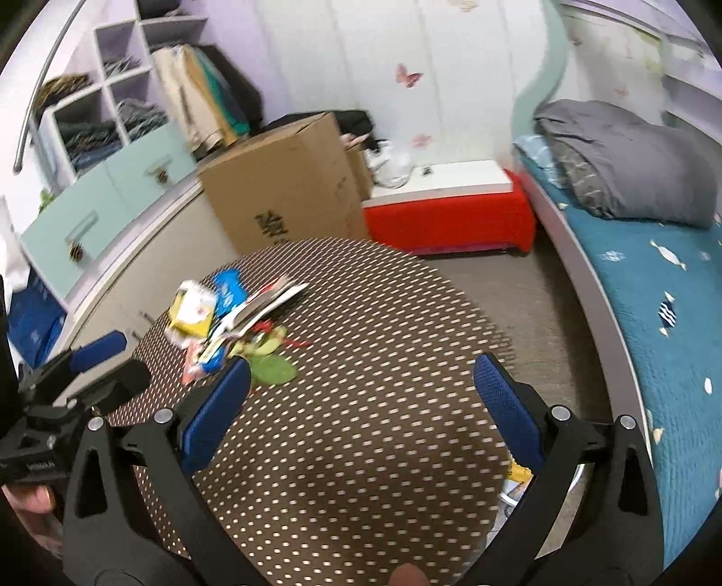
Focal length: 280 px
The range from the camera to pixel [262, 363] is 27.9 cm.
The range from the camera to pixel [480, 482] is 14.9 cm.
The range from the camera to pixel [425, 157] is 134.6 cm.
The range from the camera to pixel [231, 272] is 41.0 cm.
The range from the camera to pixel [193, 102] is 76.9 cm.
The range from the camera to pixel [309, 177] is 77.4 cm.
